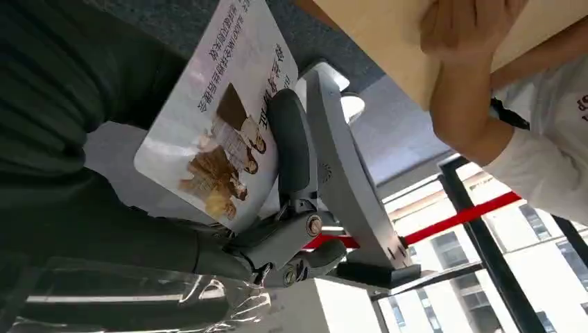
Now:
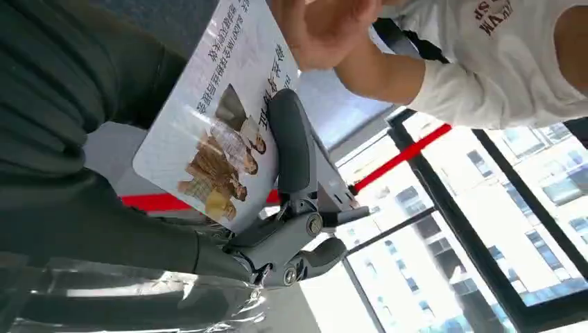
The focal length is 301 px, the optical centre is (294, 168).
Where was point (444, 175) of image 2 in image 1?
[496, 232]
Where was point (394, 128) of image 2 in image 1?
[445, 175]
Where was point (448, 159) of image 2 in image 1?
[504, 217]
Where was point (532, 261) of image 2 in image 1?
out of view
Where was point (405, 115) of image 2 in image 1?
[459, 162]
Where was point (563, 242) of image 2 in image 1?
out of view
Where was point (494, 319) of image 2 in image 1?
out of view
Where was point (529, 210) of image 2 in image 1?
out of view
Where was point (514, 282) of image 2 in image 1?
out of view
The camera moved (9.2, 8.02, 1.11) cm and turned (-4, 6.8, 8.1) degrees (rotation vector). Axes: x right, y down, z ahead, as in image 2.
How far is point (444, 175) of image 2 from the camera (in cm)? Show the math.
Match in image 1: (496, 232)
Lens distortion: small
Corrected for the turn = (496, 232) rotated by (4, -6.8, -8.1) degrees = (451, 182)
Parallax in x = 451 - 444 = 7 px, too small to triangulate
Depth by eye ~ 292.0 cm
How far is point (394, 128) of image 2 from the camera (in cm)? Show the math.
Match in image 1: (445, 175)
Lens distortion: small
Corrected for the turn = (445, 175) rotated by (4, -6.8, -8.1) degrees = (401, 136)
Parallax in y = 136 - 128 = 8 px, too small to triangulate
Depth by eye ~ 326.3 cm
